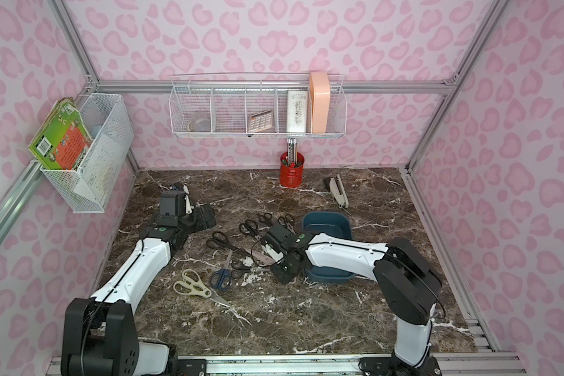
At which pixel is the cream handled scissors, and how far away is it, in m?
(192, 285), 0.902 m
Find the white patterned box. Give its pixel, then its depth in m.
(297, 101), 0.940 m
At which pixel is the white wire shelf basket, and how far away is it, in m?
(285, 105), 0.955 m
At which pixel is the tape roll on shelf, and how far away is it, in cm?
(199, 124), 94.4 cm
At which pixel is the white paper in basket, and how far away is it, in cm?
(97, 176), 84.0 cm
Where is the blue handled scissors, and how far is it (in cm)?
(221, 280), 91.1 cm
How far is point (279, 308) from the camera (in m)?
0.863
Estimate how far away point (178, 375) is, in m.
0.736
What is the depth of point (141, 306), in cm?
87.5
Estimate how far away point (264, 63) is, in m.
0.939
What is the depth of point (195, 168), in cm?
125.8
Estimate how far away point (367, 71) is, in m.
0.956
